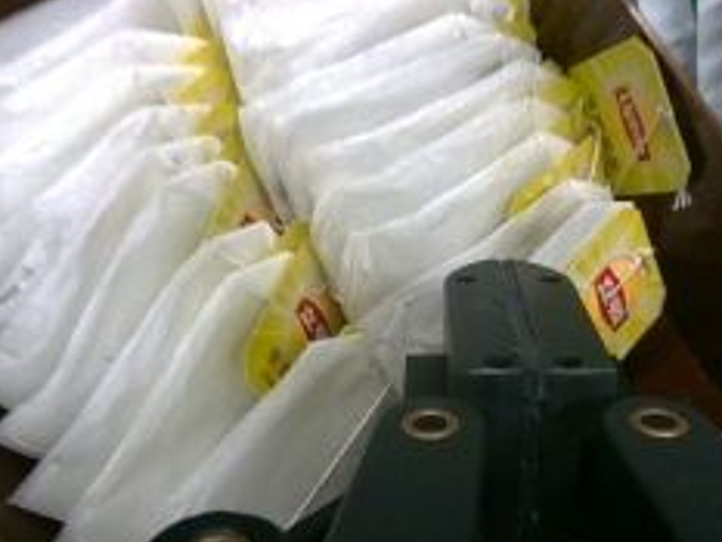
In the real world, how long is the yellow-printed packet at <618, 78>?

roughly 2.8 centimetres

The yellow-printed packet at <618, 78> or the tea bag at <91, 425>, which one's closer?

the tea bag

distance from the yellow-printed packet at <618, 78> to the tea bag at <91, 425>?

roughly 10.8 centimetres

